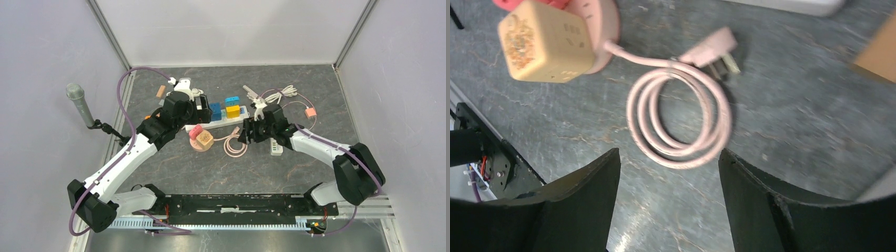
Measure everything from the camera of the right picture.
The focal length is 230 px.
Q: What's the along-axis gap between the gripper tips and the round pink socket near (608, 22)? Roughly is fine.
A: roughly 0.15 m
Q: What's the along-axis gap between the gripper tips and the beige cube plug near (542, 43)? Roughly is fine.
A: roughly 0.09 m
Q: Could you tell me how far to the left or right the beige cube plug near (542, 43) is from the fingers? Roughly is fine.
A: 0.10 m to the left
